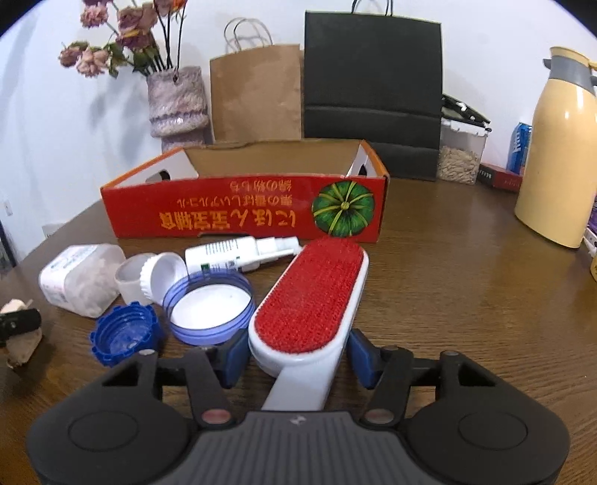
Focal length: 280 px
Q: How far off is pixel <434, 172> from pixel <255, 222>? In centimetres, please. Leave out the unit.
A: 37.7
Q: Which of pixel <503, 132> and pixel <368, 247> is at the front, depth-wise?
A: pixel <368, 247>
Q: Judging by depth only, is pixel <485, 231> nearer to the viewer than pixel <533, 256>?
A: no
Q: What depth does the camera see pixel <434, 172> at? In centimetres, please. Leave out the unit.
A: 45.8
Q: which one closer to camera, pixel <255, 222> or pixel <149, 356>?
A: pixel <149, 356>
